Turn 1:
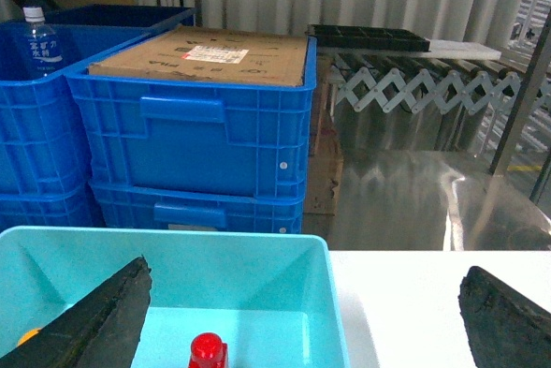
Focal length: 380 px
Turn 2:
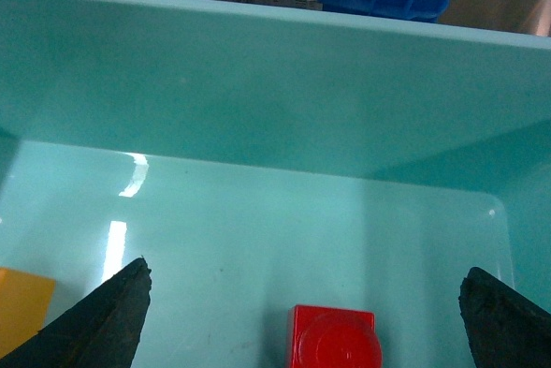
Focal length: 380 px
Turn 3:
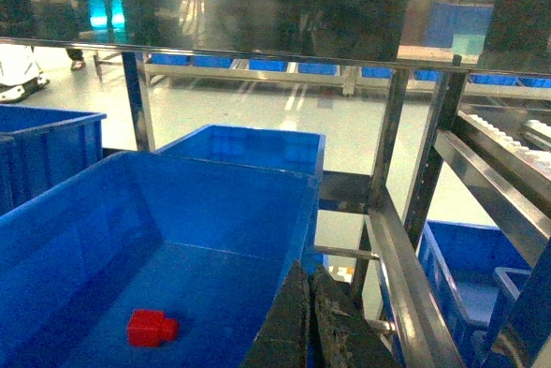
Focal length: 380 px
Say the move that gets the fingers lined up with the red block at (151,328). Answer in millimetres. The offset is 159 mm to the left and 302 mm down.
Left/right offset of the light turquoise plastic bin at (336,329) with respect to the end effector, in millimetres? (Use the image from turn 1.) For the light turquoise plastic bin at (336,329): 37 mm to the right.
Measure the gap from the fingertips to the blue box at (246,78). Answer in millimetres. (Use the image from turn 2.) About 77 mm.
